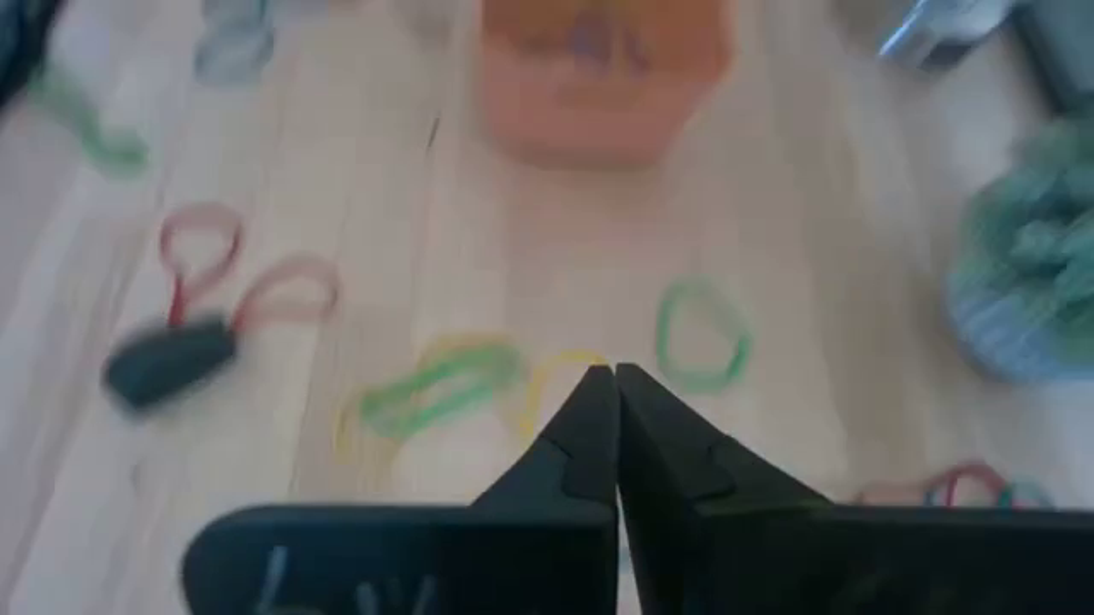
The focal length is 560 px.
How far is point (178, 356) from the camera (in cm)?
24.1
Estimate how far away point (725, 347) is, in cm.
31.5
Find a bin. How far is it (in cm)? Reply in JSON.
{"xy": [590, 70], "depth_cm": 27.7}
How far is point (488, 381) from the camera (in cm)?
28.2
